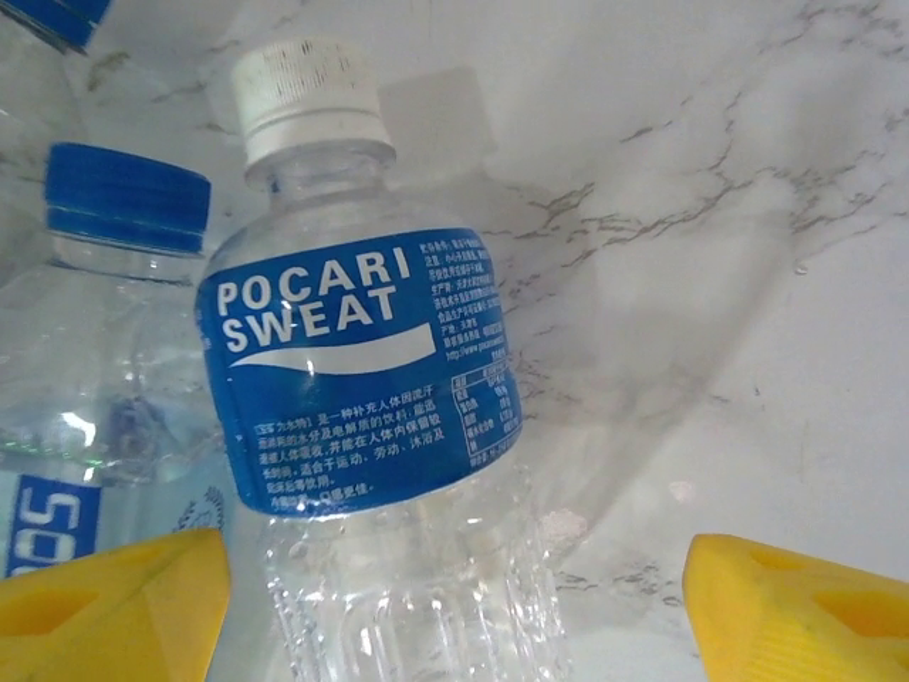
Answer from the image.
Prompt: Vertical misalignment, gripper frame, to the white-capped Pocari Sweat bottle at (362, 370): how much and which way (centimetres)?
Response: Move 2.7 centimetres up.

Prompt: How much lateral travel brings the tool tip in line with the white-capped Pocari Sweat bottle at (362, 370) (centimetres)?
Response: That's 1.7 centimetres left.

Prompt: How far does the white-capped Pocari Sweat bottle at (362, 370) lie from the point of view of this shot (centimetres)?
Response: Looks like 9.8 centimetres.

